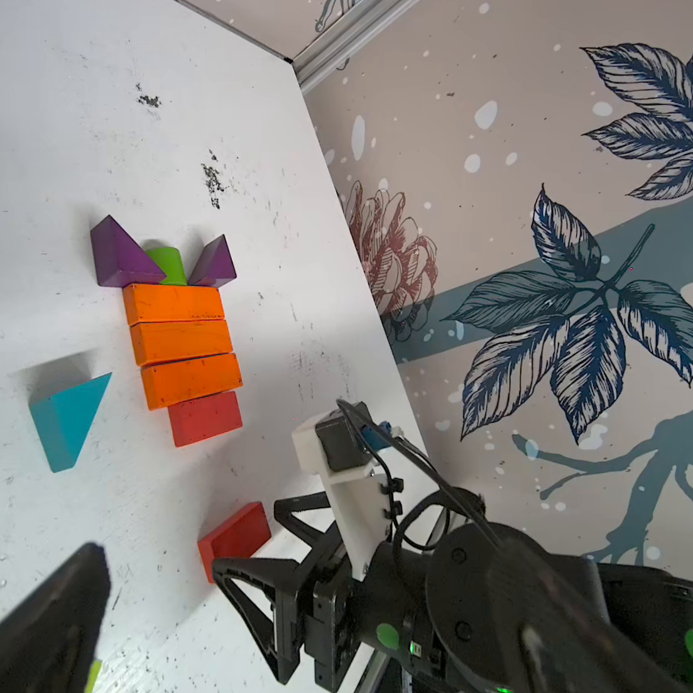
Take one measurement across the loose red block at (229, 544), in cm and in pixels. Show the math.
Actual size: about 6.3 cm
Edges: (203, 564), (266, 516)
Size in the image = sqrt((266 - 203)^2 + (564 - 516)^2) = 79 px
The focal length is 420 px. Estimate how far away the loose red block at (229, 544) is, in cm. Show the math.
Depth = focal length * actual size / size in the image = 420 * 6.3 / 79 = 33.5 cm
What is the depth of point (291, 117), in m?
0.64
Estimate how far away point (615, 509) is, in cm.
58.2
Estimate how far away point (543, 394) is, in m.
0.61
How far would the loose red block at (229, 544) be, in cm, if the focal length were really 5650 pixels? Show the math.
Depth = focal length * actual size / size in the image = 5650 * 6.3 / 79 = 450.6 cm
